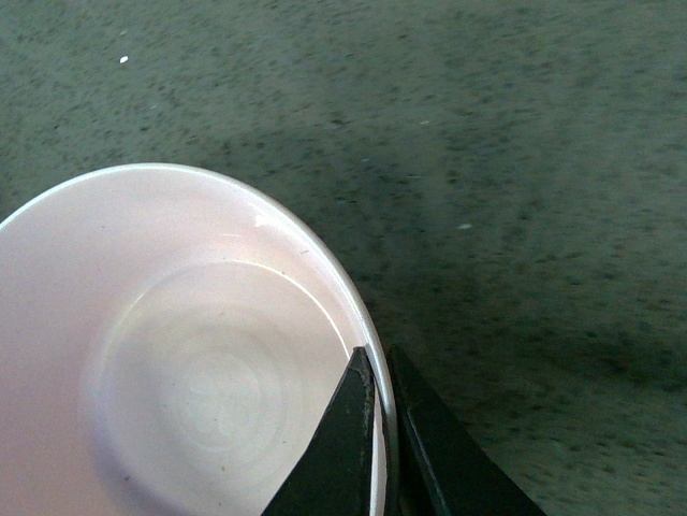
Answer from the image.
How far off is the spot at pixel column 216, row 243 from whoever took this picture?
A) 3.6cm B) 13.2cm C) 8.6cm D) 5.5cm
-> B) 13.2cm
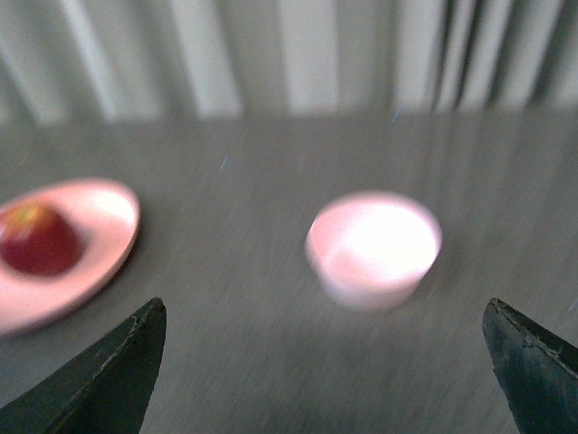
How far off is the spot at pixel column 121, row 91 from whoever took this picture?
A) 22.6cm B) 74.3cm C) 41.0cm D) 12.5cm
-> B) 74.3cm
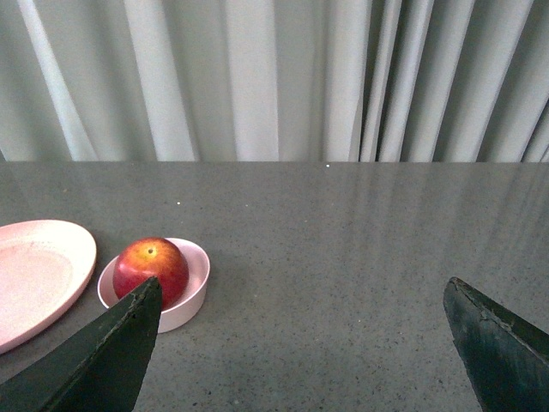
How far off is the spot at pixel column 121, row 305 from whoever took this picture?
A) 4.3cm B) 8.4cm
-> B) 8.4cm
